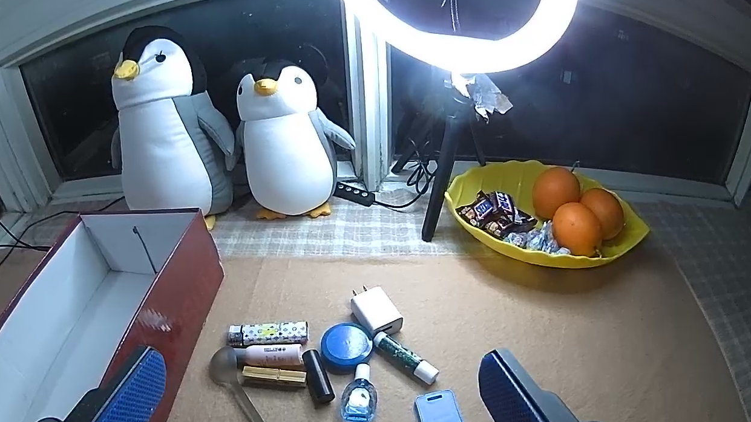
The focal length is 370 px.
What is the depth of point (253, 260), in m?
0.459
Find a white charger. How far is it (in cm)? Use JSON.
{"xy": [376, 309], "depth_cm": 35.6}
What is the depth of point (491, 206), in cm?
45.4
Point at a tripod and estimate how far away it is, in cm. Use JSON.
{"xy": [444, 169], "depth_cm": 42.9}
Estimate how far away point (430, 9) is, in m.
0.400
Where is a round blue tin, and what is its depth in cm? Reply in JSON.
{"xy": [345, 346], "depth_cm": 33.7}
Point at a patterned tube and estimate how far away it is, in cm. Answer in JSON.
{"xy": [267, 334], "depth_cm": 35.8}
